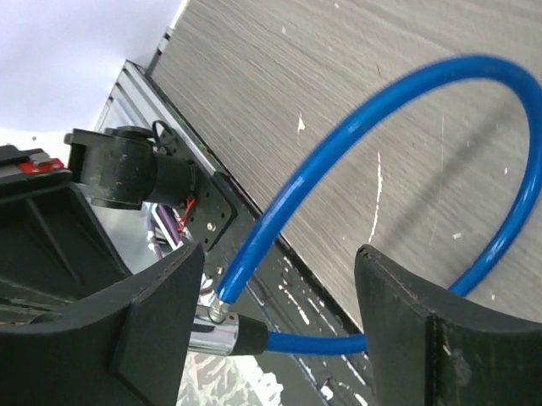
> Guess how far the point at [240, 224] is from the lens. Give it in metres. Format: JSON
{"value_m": 0.422}
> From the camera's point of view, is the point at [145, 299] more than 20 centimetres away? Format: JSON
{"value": false}
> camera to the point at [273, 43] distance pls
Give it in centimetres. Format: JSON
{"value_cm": 42.7}
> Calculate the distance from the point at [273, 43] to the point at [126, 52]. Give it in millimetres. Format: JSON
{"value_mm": 344}
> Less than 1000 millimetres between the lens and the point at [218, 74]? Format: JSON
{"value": true}
